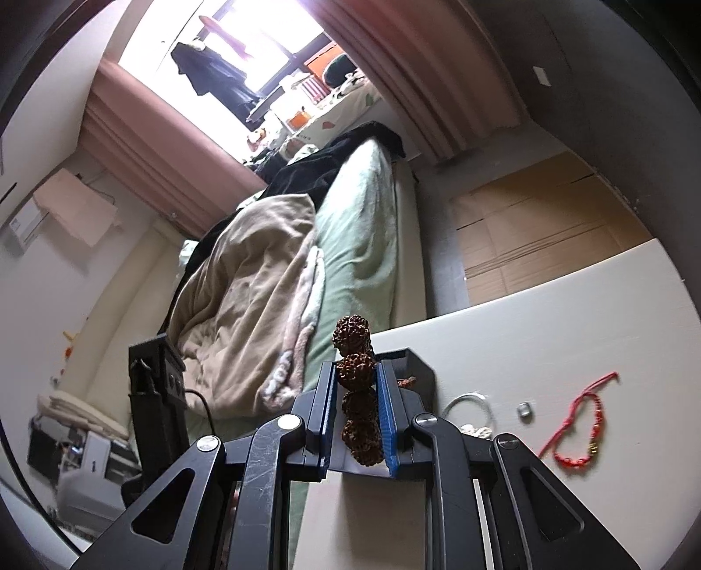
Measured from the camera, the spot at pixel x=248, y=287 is 57 centimetres away.
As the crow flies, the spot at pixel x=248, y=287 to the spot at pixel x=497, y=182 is 111 centimetres.
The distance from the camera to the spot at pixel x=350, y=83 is 116 centimetres.
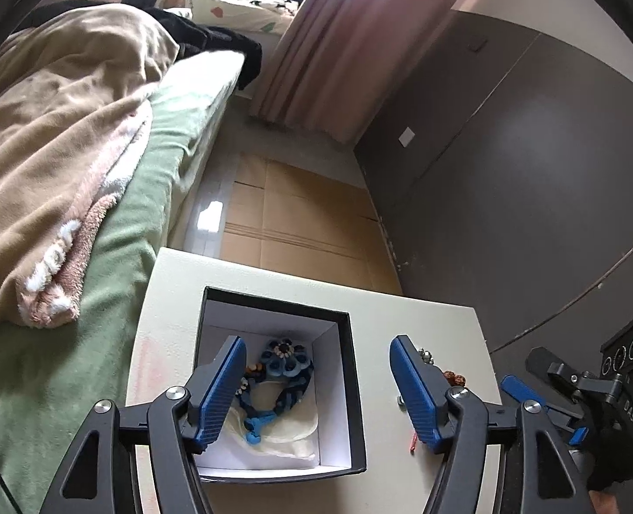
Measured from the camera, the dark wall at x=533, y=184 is 58 centimetres away.
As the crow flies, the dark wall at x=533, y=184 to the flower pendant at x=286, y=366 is 82 centimetres.
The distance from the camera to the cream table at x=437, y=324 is 32 centimetres.
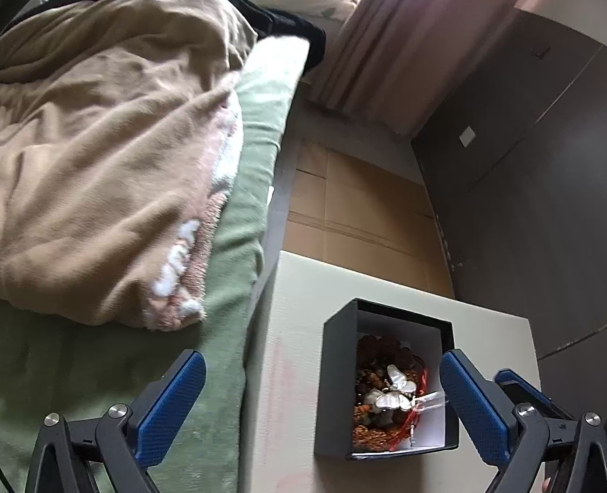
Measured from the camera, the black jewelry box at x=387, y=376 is 20 centimetres away.
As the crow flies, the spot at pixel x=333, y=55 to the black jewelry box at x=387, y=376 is 142 centimetres.
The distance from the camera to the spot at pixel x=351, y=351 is 18 centimetres.
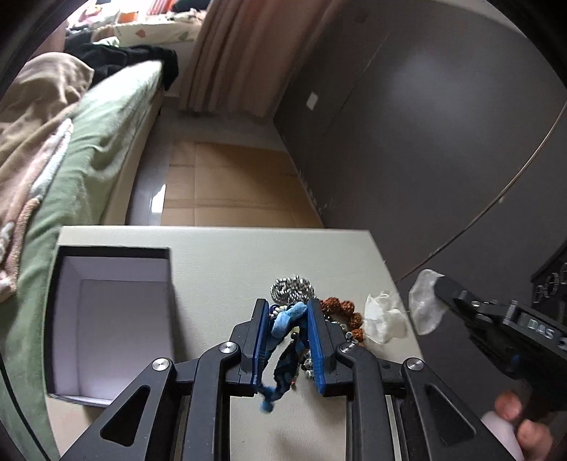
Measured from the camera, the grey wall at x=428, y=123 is 53 centimetres away.
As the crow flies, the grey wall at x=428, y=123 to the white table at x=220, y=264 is 72 centimetres.
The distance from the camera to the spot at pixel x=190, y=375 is 6 centimetres.
